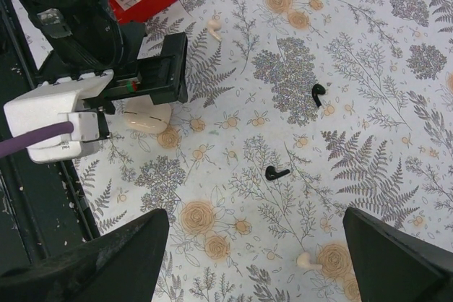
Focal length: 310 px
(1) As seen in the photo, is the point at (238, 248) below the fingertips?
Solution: yes
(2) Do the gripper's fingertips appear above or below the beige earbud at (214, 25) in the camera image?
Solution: below
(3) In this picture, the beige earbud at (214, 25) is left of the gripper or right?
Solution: left
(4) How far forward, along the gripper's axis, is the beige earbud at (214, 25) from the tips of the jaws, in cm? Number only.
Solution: 35.0
